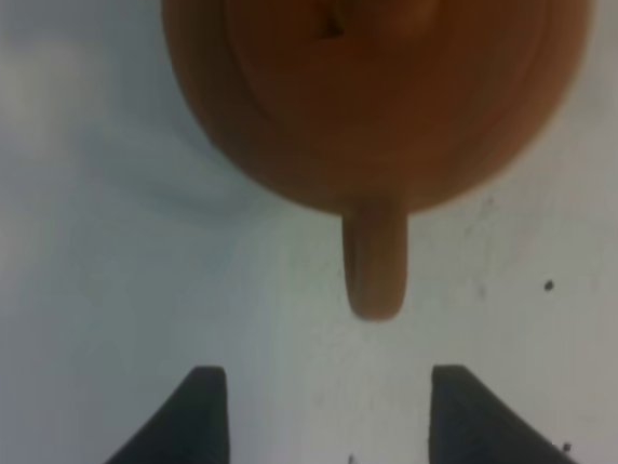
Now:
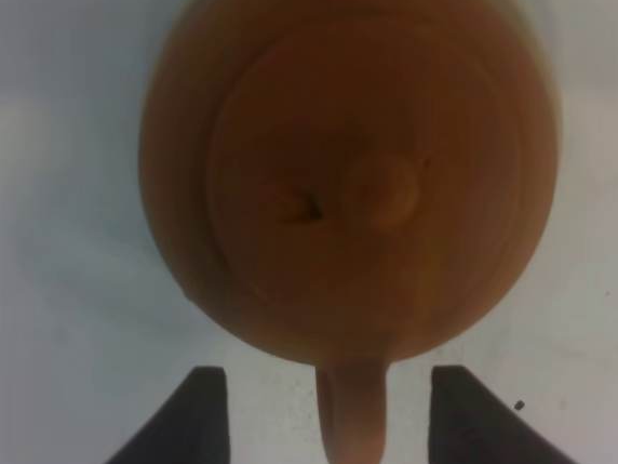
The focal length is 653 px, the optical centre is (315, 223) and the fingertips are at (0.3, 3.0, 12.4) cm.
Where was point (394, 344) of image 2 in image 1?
[414, 181]
